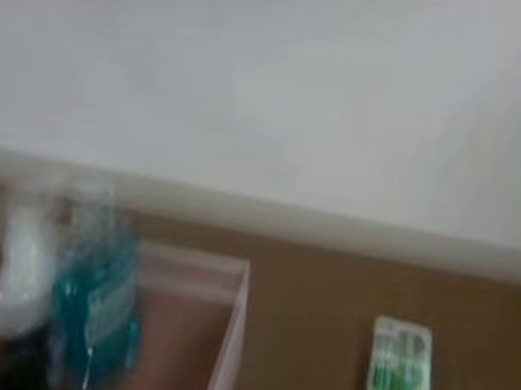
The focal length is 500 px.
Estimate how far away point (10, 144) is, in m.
0.707
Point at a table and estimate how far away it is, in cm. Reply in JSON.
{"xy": [309, 299], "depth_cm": 55.5}
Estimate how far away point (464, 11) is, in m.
0.532
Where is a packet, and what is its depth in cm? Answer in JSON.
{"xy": [398, 375], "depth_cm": 44.7}
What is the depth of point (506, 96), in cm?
56.8
